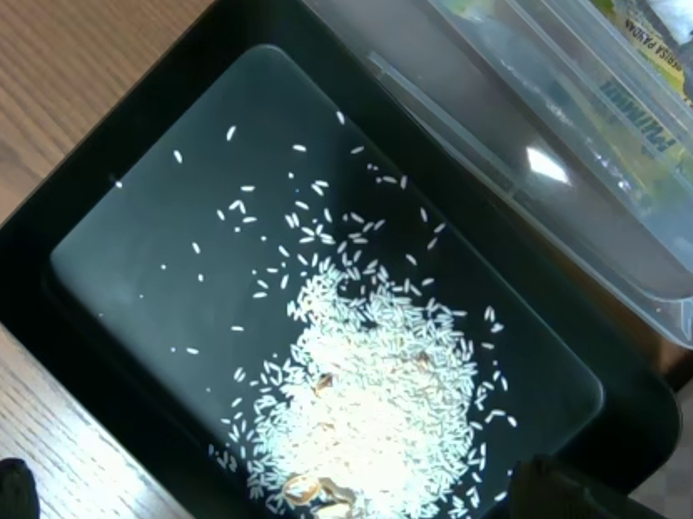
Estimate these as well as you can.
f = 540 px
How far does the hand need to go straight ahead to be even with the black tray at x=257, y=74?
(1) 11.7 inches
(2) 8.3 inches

2

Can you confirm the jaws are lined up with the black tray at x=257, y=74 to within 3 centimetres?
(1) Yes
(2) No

2

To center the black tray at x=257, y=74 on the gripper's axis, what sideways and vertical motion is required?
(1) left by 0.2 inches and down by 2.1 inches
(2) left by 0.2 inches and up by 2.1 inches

2

